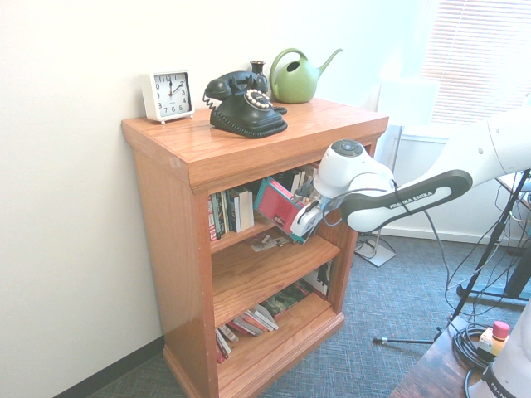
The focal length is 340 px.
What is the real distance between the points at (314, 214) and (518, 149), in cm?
42.6
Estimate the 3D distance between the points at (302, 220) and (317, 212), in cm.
4.4
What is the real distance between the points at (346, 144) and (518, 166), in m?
0.316
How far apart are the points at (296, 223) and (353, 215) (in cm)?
18.5
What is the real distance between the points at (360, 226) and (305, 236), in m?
0.296
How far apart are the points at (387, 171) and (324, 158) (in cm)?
14.4
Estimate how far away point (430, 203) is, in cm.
64.0
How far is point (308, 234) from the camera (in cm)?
97.0
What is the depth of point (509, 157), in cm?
56.8
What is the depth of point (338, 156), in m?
0.734
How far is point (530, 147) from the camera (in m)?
0.547
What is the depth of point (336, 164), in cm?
74.3
